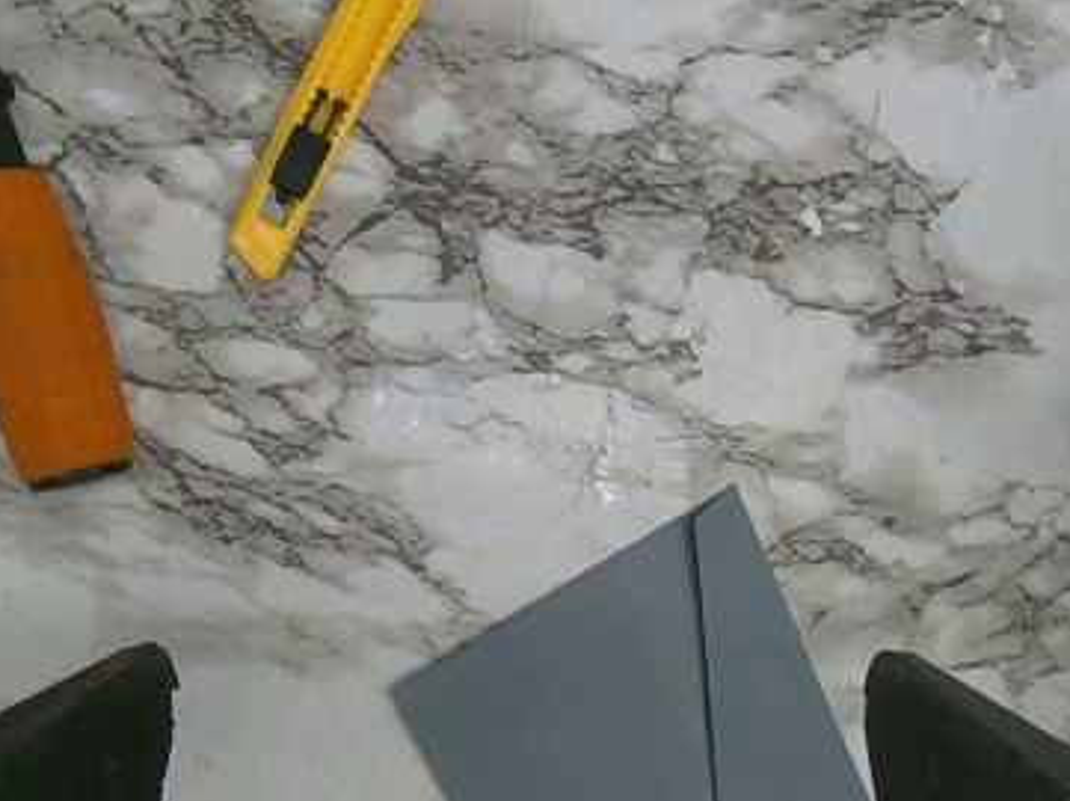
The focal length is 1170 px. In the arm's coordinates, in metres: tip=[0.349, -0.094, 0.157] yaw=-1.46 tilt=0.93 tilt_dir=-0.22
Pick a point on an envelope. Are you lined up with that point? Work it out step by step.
Envelope: pixel (641, 766)
Spot straight below the gripper: (305, 601)
Gap right in the picture ≈ 0.091 m
Gap up in the picture ≈ -0.048 m
Picture right, in the arm's axes = (cos(yaw), sin(yaw)) = (cos(-1.46), sin(-1.46)) = (0.111, -0.994)
Picture up, in the arm's axes = (-sin(yaw), cos(yaw)) = (0.994, 0.111)
Move = gap right · picture right + gap up · picture up = 0.091 · (0.111, -0.994) + (-0.048) · (0.994, 0.111) = (-0.038, -0.096) m
Goal = tip + move = (0.349, -0.094) + (-0.038, -0.096) = (0.311, -0.190) m
Distance to move = √((-0.038)² + (-0.096)²) = 0.103 m
Lined up (within 0.02 m)? 0.103 ≥ 0.02, so no
